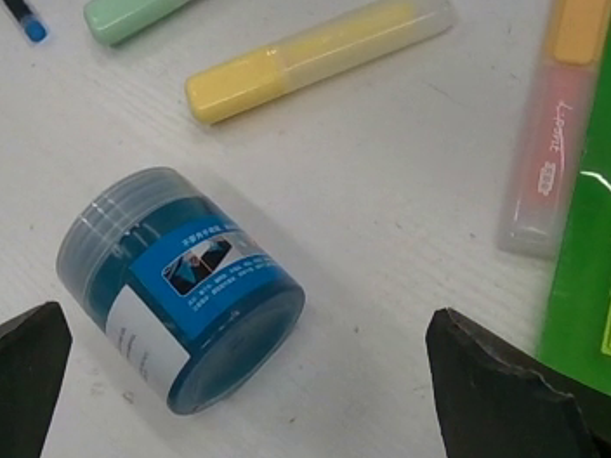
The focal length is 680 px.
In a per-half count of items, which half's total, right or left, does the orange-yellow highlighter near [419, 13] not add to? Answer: left
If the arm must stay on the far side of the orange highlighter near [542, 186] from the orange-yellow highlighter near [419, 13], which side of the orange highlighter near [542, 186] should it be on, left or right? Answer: right
